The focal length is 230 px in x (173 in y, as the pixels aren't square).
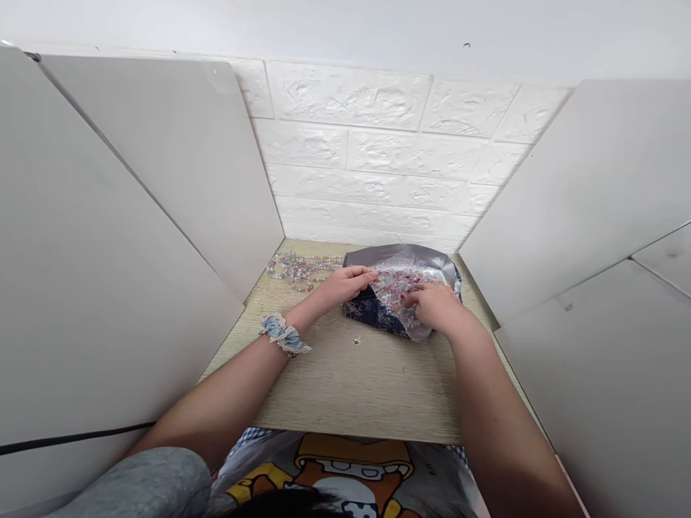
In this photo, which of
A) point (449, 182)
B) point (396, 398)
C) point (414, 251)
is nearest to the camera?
point (396, 398)

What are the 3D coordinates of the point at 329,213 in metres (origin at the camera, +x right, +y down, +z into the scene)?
(-0.031, -0.119, 0.457)

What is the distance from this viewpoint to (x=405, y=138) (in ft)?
1.050

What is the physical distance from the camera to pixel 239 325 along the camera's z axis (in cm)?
34.7

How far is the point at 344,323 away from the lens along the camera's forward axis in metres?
0.353

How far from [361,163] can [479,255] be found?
29.1 cm

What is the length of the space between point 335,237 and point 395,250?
147 millimetres

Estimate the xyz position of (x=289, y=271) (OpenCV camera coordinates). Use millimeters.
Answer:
(-102, 31, 431)

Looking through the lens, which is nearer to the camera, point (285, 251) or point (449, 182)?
point (449, 182)

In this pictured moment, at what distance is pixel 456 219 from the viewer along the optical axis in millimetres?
433

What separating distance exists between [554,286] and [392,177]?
0.299 m

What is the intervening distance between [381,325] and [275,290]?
0.196 meters

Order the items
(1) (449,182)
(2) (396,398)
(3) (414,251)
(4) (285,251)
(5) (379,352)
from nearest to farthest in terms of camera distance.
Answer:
(2) (396,398) → (5) (379,352) → (1) (449,182) → (3) (414,251) → (4) (285,251)

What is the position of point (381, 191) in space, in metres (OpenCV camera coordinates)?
(0.063, -0.157, 0.398)

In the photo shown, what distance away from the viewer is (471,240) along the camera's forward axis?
0.437 meters

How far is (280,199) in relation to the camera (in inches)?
17.37

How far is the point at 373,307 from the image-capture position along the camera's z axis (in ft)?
1.112

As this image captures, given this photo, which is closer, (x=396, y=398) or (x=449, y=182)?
(x=396, y=398)

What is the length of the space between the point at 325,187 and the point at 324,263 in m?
0.186

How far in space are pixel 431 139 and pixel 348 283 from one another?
28.9 centimetres

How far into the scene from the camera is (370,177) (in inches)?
14.91

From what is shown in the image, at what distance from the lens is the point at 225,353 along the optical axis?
31.5cm

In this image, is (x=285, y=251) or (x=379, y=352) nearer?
(x=379, y=352)
